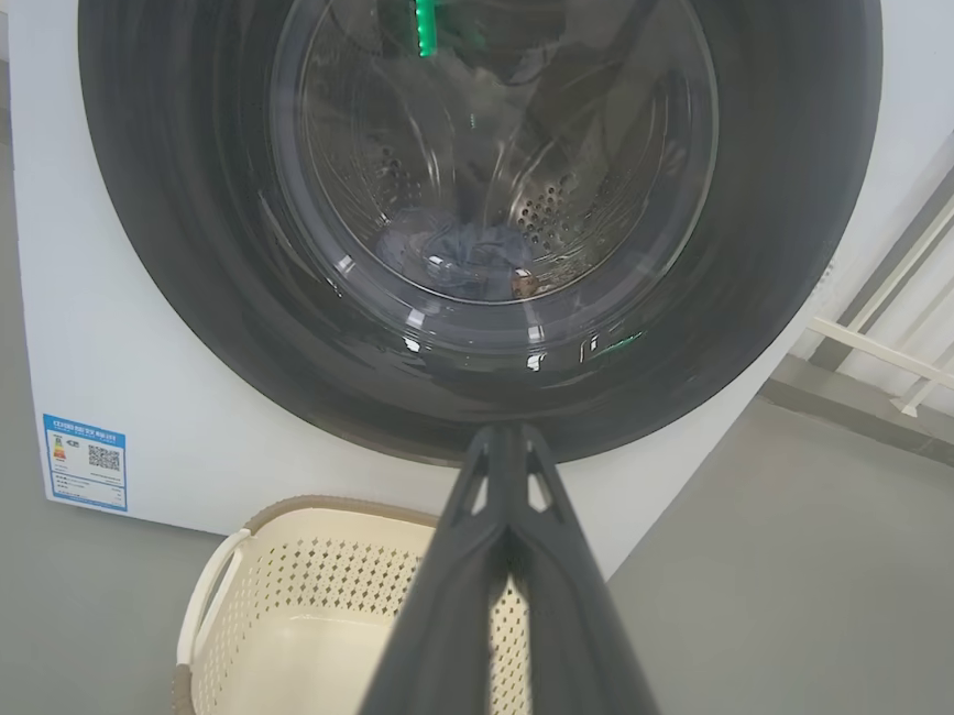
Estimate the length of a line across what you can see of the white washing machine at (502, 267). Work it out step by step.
True size ~ 56.8 cm
Endpoints: (21, 267), (824, 267)
Size in the image = 824 - 21 = 803 px
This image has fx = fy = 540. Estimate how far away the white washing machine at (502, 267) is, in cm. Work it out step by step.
Distance from the camera = focal length * true size / size in the image = 540 * 56.8 / 803 = 38.2 cm
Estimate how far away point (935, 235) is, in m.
1.443
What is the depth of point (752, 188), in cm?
35.9
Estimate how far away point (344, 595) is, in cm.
53.8
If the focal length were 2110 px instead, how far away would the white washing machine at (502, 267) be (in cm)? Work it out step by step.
Distance from the camera = focal length * true size / size in the image = 2110 * 56.8 / 803 = 149.3 cm
